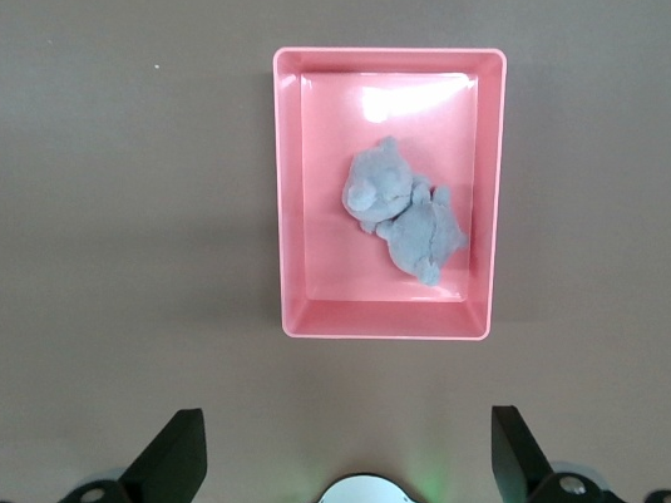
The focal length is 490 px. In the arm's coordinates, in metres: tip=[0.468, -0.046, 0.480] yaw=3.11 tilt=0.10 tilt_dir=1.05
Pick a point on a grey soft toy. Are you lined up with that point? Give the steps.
Grey soft toy: pixel (403, 225)
Going straight down, the gripper lands at: (384, 217)
Offset right in the picture ≈ 0.022 m
Offset up in the picture ≈ -0.011 m
Picture right, in the arm's axes = (cos(yaw), sin(yaw)) = (cos(3.11), sin(3.11)) = (-1.000, 0.032)
Picture up, in the arm's axes = (-sin(yaw), cos(yaw)) = (-0.032, -1.000)
Move = offset right × picture right + offset up × picture up = 0.022 × (-1.000, 0.032) + (-0.011) × (-0.032, -1.000) = (-0.022, 0.012) m
Target = tip + move = (0.468, -0.046) + (-0.022, 0.012) = (0.446, -0.034) m
Length of the move = √((-0.022)² + 0.012²) = 0.025 m
Lined up (within 0.02 m)? 0.025 ≥ 0.02, so no
